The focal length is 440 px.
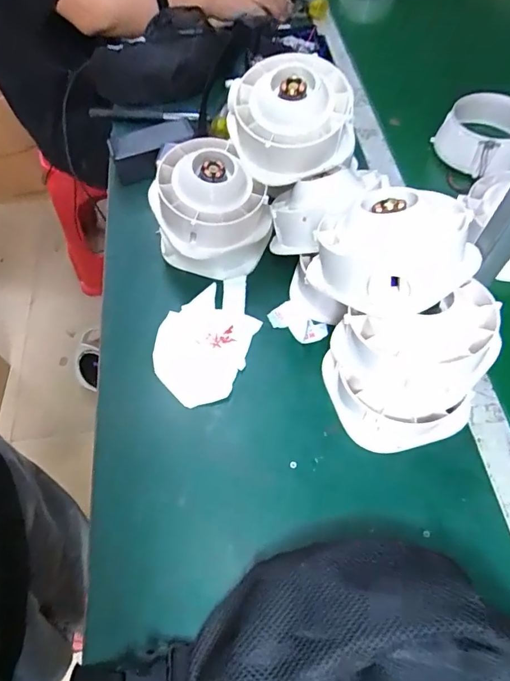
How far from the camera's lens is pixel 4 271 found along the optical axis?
1.688 m

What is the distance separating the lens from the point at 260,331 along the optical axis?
0.535m

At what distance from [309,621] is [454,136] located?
2.127 ft

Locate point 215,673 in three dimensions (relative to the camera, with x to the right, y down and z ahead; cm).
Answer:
(-3.0, 25.1, 32.2)

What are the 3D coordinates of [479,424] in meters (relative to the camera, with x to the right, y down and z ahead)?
(0.230, 0.088, 0.470)

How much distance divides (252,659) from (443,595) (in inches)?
5.83

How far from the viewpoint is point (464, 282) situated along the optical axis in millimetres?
419

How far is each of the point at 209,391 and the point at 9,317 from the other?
1447mm

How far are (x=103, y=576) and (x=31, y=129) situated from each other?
3.463ft

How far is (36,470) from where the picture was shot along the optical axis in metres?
0.711

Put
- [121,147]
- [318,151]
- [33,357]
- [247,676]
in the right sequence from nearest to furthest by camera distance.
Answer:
[247,676] < [318,151] < [121,147] < [33,357]

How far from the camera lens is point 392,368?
0.413 metres

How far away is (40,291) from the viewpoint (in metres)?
1.643

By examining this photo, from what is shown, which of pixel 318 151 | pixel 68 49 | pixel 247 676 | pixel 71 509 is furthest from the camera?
pixel 68 49

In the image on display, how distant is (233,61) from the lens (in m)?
0.735

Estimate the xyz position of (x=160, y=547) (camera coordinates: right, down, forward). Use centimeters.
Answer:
(-8.9, 19.4, 40.3)

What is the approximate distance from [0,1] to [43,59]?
104 millimetres

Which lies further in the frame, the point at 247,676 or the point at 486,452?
the point at 486,452

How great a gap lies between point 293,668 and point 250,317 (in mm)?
349

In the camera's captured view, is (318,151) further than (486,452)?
Yes

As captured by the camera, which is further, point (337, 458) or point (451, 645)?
point (337, 458)

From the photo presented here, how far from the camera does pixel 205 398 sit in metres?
0.492

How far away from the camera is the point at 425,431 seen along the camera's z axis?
0.453 metres
